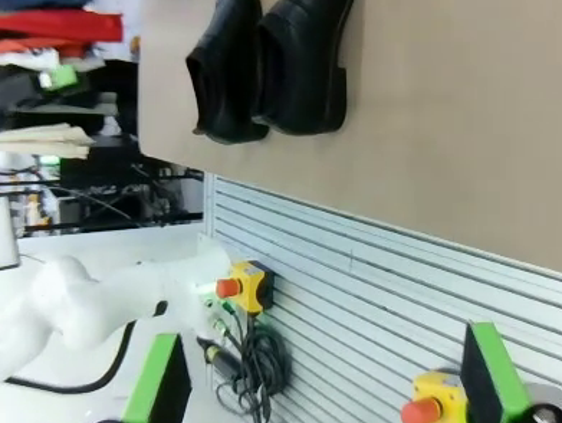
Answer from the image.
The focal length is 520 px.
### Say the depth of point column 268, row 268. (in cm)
about 102.0 cm

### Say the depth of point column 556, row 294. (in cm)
about 51.6 cm

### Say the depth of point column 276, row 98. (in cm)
about 56.0 cm

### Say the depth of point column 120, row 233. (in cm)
about 139.8 cm

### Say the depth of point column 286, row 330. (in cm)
about 98.1 cm

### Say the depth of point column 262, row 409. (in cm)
about 102.9 cm

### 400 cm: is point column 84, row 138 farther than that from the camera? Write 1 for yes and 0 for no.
0

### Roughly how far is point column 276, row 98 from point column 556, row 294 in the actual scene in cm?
about 38.0 cm

